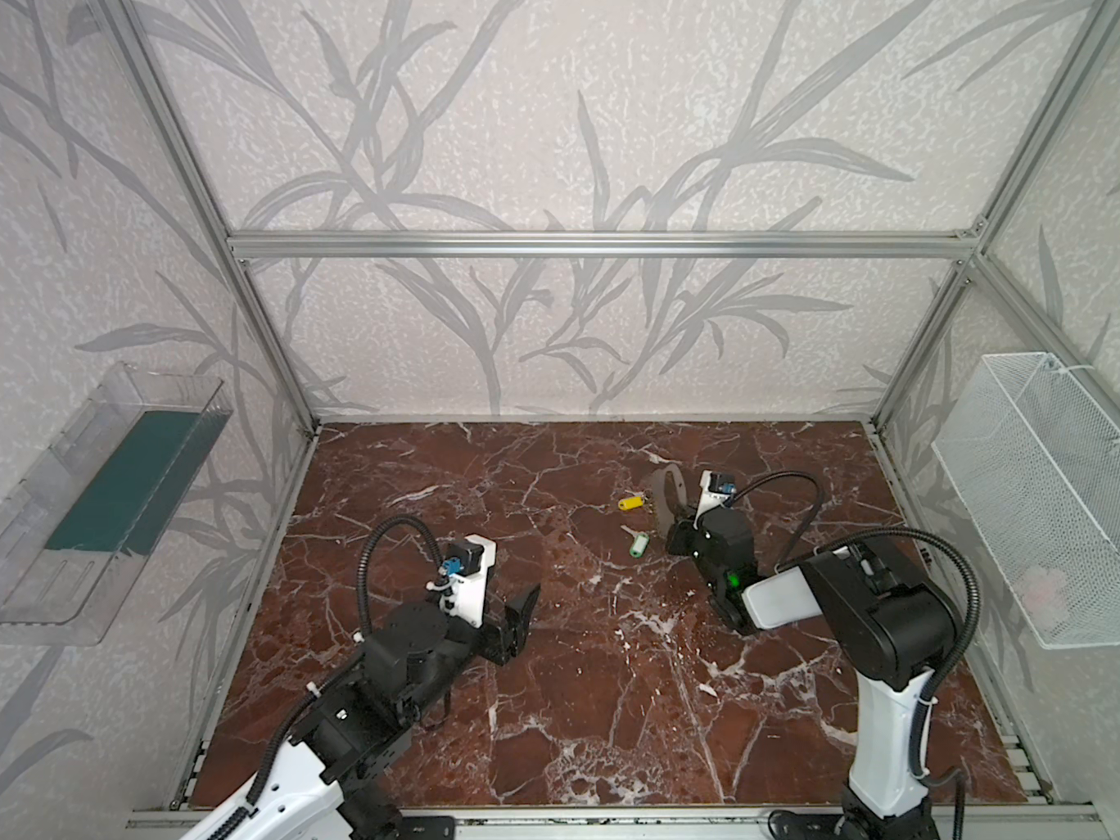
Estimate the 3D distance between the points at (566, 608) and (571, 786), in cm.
26.1
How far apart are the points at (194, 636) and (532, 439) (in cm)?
65.7
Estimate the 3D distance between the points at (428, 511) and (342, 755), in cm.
60.2
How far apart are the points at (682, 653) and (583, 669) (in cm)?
15.4
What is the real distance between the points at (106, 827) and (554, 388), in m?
0.95
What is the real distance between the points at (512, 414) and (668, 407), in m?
0.33
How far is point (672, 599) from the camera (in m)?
0.98
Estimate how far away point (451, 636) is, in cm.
63.0
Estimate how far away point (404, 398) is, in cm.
124.0
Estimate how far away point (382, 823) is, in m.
0.66
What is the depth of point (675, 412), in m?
1.28
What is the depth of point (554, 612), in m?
0.97
